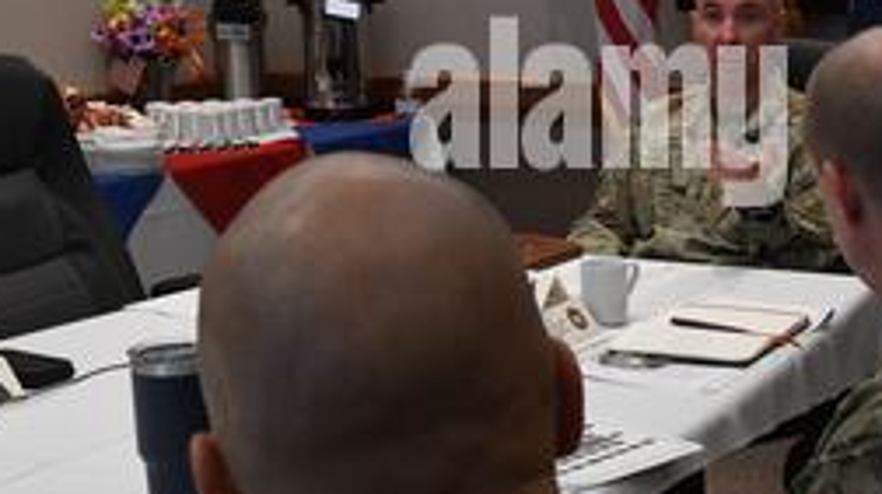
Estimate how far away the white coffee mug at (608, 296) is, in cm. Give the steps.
Endpoints: (608, 257), (608, 327)
Actual span ≈ 10.7 cm
Apparent span = 327 − 257 = 70 px
Focal length ≈ 1620 px
Distance from the camera = focal length × actual span / apparent span = 1620 × 10.7 / 70 = 247.6 cm
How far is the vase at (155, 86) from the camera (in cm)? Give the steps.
Endpoints: (146, 58), (146, 105)
Actual span ≈ 14.8 cm
Apparent span = 105 − 58 = 47 px
Distance from the camera = focal length × actual span / apparent span = 1620 × 14.8 / 47 = 510.1 cm
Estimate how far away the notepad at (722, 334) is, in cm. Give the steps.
Endpoints: (618, 332), (794, 338)
Actual span ≈ 25.5 cm
Apparent span = √((794 − 618)² + (338 − 332)²) = 176 px
Distance from the camera = focal length × actual span / apparent span = 1620 × 25.5 / 176 = 234.7 cm
